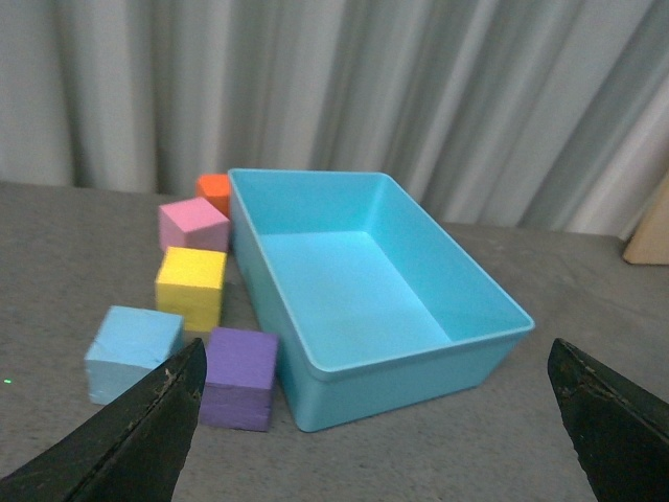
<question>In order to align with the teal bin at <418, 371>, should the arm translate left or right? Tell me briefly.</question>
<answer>With respect to the fingers, the teal bin at <418, 371> is located on the right.</answer>
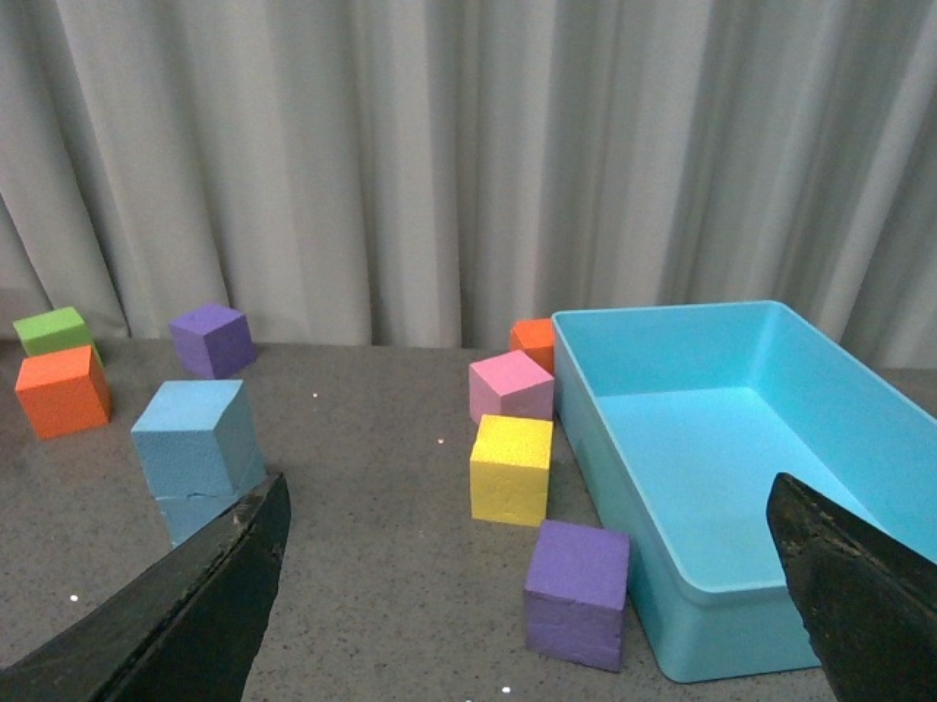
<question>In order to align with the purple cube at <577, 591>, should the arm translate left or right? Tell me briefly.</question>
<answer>With respect to the fingers, the purple cube at <577, 591> is located on the right.</answer>
